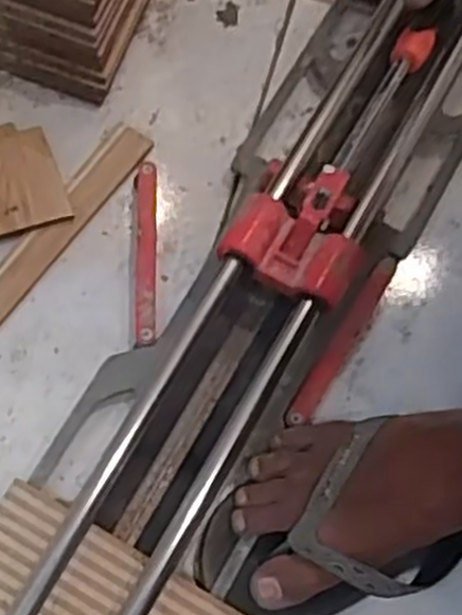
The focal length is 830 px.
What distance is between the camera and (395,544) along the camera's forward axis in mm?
530

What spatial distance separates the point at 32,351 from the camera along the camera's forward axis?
0.585m

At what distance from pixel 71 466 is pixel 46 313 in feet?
0.378

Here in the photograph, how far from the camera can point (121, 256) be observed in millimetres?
629

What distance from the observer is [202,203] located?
2.182 ft

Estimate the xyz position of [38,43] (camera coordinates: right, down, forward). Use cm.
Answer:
(-14.6, -19.5, 63.8)

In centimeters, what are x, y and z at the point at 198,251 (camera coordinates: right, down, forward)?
(-2.7, -4.1, 65.0)

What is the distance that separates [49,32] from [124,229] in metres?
0.151

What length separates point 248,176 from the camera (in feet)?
2.156

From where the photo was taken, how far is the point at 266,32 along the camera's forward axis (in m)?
0.744

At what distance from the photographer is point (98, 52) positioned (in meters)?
0.637

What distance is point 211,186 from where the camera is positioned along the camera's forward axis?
67.0 centimetres

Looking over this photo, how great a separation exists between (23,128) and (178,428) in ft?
0.886

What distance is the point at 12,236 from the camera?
609 mm

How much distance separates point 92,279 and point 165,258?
0.191 ft

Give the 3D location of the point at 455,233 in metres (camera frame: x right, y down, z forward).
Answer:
(0.168, -0.053, 0.693)
